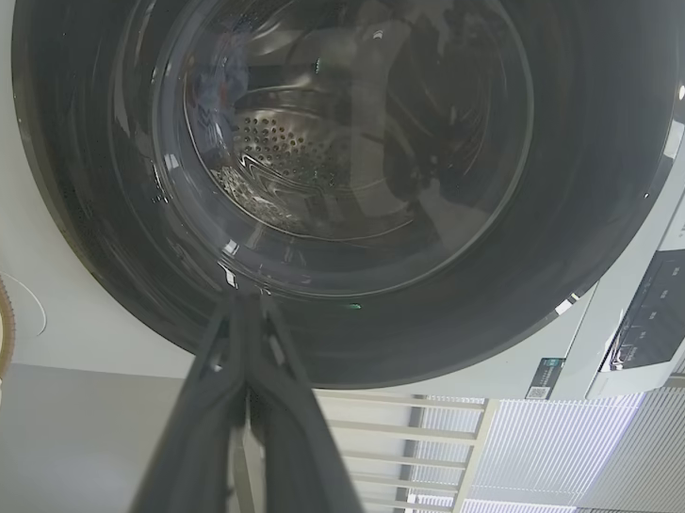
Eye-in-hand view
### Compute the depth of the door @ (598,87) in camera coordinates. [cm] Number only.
29.8

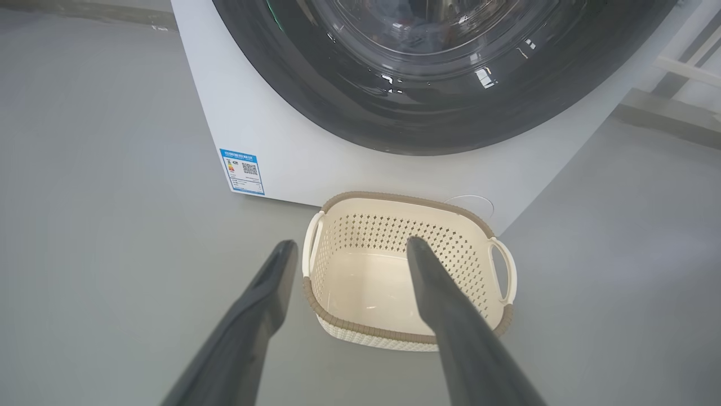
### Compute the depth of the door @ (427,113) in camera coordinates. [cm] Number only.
33.0

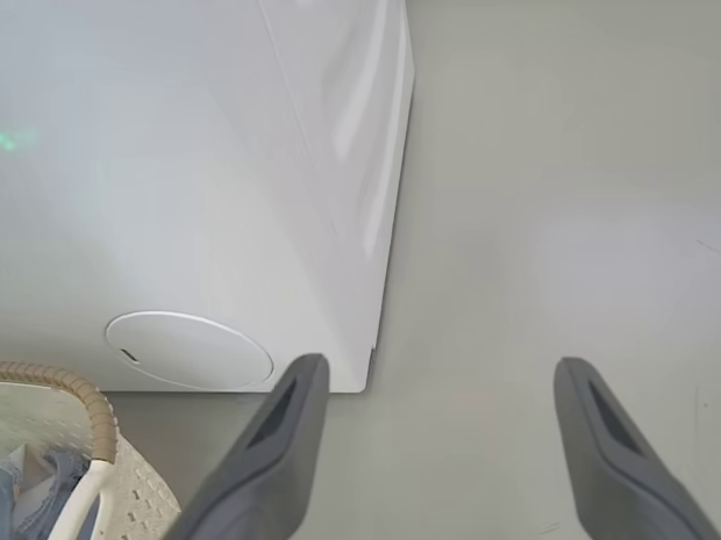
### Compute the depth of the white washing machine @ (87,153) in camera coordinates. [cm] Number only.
24.8

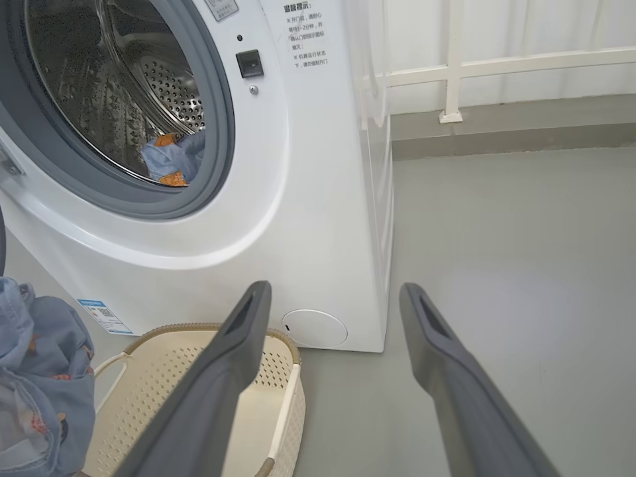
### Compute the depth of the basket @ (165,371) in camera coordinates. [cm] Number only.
50.3

